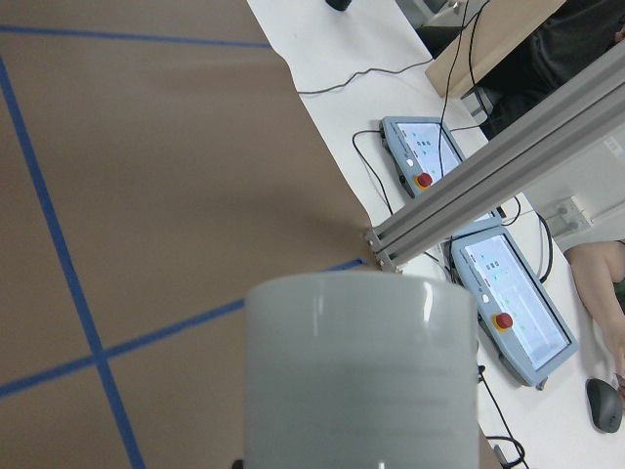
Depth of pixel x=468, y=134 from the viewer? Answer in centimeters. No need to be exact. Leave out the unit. 117
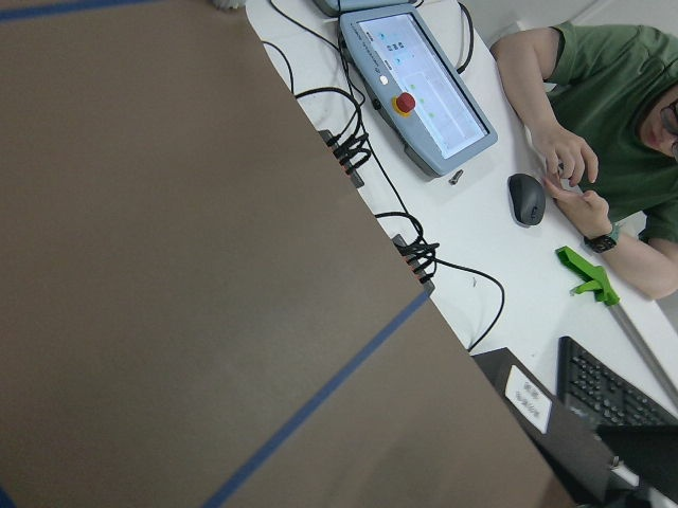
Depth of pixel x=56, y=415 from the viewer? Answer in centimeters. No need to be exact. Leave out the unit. 32
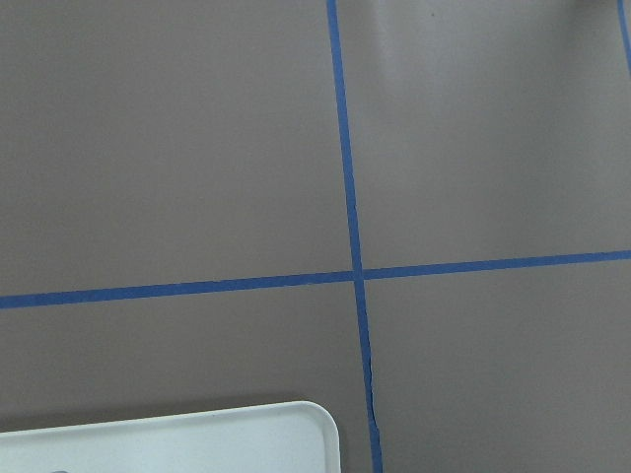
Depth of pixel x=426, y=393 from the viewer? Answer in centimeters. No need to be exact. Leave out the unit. 44
